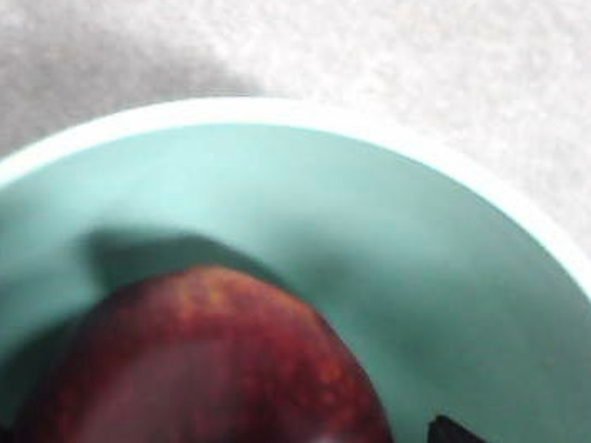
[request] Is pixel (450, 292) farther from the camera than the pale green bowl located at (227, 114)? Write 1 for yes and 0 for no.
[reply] 1
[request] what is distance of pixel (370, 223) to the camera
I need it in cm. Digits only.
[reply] 12.8
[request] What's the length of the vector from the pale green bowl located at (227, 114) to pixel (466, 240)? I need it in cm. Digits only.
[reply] 4.3
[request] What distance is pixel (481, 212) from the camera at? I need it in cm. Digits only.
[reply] 11.2
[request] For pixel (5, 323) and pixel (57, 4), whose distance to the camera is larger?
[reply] pixel (57, 4)
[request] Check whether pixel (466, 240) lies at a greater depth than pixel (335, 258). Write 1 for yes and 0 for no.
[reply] 0
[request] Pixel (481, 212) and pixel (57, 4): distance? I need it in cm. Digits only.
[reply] 9.8
